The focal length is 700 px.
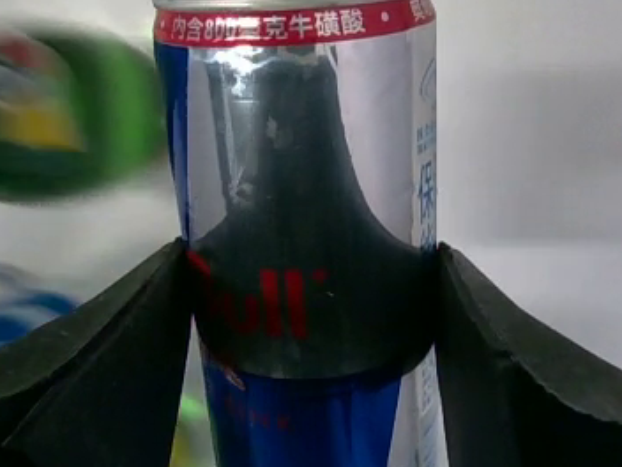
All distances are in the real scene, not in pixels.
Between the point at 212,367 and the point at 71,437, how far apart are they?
5.6cm

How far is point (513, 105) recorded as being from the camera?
0.953 ft

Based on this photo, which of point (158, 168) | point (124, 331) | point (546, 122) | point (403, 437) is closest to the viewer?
point (124, 331)

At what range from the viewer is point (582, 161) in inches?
11.38

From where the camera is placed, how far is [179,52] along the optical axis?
11.2cm

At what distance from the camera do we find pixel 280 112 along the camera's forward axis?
0.356 ft

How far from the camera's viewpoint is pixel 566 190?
11.52 inches

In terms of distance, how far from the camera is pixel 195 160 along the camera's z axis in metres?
0.12

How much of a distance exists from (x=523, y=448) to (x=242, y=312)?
6.4 cm

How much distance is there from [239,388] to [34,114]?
0.12 m

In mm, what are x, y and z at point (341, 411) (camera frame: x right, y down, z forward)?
(6, 33, 131)

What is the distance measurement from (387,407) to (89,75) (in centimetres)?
16.3

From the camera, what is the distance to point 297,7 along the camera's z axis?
103 millimetres

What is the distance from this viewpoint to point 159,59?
0.12m

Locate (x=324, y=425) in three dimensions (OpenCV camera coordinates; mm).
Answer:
(3, 35, 132)

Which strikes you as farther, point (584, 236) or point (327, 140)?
point (584, 236)

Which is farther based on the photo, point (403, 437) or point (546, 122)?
point (546, 122)

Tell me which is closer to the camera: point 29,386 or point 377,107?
point 29,386

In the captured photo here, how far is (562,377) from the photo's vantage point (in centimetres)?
7.9

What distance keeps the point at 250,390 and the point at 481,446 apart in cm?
5.1

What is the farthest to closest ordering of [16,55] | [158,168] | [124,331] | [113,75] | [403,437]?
[158,168] → [113,75] → [16,55] → [403,437] → [124,331]

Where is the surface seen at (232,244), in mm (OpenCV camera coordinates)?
(-13, 2, 121)

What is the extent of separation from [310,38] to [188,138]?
0.03 metres
